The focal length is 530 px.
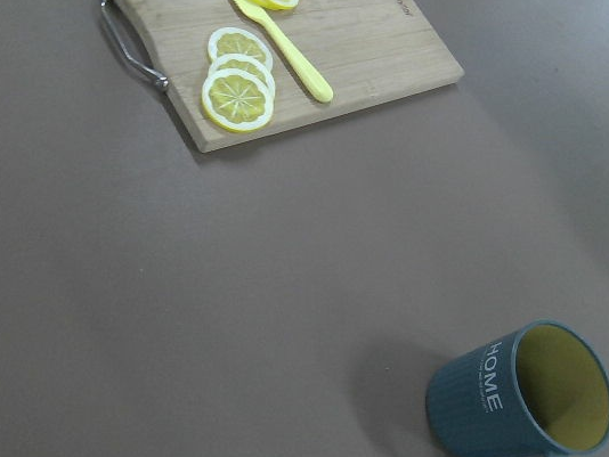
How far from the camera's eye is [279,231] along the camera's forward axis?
1.355 feet

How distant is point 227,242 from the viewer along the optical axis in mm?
391

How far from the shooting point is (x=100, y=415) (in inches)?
11.98

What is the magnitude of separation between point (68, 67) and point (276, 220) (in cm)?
19.6

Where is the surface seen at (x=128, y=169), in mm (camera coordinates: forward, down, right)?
(386, -43, -128)

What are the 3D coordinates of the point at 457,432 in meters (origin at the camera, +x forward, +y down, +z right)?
(0.360, 0.140, 0.105)

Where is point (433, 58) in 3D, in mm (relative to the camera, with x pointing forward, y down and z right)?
(575, -182, 139)

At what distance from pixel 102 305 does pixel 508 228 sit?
1.249 feet

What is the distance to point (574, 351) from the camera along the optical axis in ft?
1.177

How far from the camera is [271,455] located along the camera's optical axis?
332 mm

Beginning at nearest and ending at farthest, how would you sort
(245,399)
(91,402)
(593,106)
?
1. (91,402)
2. (245,399)
3. (593,106)

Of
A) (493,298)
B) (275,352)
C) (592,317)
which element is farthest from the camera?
(592,317)

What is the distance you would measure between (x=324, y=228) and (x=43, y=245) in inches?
8.10

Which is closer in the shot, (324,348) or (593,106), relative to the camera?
(324,348)

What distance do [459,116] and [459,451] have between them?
34.8 cm

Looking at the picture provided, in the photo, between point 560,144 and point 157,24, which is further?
point 560,144

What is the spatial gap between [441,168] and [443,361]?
0.649 ft

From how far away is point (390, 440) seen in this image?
36.9 centimetres

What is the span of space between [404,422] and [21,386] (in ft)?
0.826

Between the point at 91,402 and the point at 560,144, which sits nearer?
the point at 91,402

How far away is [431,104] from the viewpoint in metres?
0.564

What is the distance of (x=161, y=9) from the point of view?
1.468 feet

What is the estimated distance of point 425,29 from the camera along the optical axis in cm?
59.5
